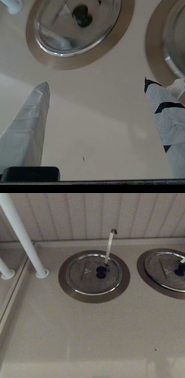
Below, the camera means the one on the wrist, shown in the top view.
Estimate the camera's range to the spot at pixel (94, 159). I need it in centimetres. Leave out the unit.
34
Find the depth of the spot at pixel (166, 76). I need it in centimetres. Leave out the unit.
33
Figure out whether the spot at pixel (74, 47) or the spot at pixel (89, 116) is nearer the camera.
spot at pixel (89, 116)
